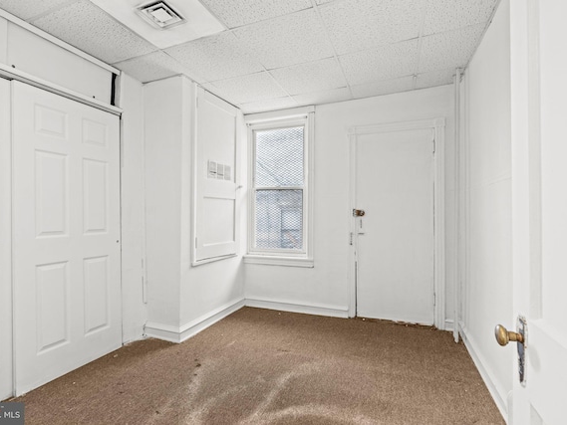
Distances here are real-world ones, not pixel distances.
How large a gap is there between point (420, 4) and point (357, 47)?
1.87ft

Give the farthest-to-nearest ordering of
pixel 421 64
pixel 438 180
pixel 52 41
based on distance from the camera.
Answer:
pixel 438 180 → pixel 421 64 → pixel 52 41

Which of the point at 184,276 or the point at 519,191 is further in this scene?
the point at 184,276

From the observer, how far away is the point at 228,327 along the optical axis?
332 cm

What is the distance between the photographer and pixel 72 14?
6.65 ft

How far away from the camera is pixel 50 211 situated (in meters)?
2.24

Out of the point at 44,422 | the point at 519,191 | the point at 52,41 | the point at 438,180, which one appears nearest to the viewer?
the point at 519,191

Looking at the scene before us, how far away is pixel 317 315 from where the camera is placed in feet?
12.4

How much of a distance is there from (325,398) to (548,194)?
6.09ft

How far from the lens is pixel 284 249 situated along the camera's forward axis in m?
4.10

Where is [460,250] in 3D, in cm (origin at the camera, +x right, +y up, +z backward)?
(168, -36, -299)

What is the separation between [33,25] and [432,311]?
14.1 feet

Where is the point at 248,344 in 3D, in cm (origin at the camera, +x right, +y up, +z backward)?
(-33, -124, -290)

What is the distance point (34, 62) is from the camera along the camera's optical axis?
2162 mm

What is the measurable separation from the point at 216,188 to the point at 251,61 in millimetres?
1408

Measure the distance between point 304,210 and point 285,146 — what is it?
89 cm

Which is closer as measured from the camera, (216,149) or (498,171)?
(498,171)

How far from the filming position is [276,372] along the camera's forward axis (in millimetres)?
2381

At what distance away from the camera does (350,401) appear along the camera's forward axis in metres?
2.01

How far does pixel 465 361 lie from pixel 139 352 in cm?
275

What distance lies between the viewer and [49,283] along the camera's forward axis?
2.23 m

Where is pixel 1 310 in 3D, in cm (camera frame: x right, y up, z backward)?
(-184, -64, -196)

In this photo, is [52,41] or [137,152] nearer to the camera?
[52,41]
